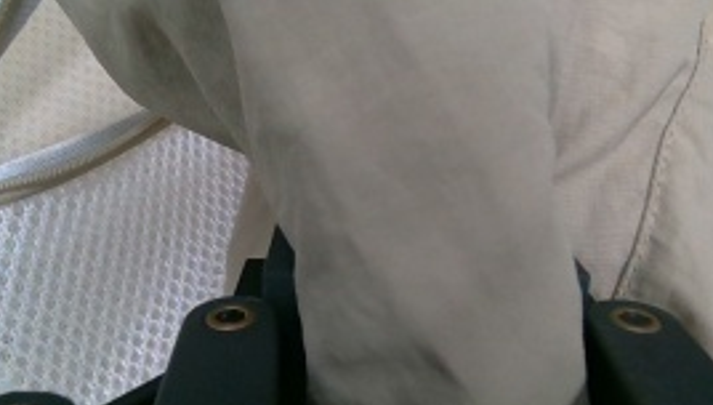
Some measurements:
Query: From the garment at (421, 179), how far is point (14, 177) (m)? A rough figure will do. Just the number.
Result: 0.15
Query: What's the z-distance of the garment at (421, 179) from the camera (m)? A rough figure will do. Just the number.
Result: 0.07
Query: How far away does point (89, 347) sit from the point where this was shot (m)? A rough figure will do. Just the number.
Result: 0.16
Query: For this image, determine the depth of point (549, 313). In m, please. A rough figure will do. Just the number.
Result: 0.07
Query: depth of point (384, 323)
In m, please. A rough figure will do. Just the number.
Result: 0.07
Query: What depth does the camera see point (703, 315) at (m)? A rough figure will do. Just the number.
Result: 0.09
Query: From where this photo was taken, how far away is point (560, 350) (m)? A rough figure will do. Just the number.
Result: 0.07
